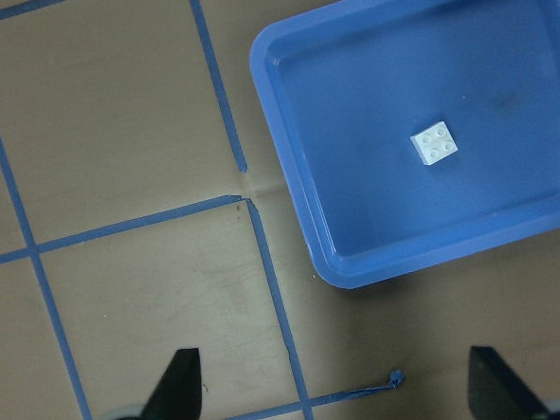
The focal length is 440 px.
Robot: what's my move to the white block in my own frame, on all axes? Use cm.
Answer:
right by 11.4 centimetres, up by 7.5 centimetres and forward by 28.1 centimetres
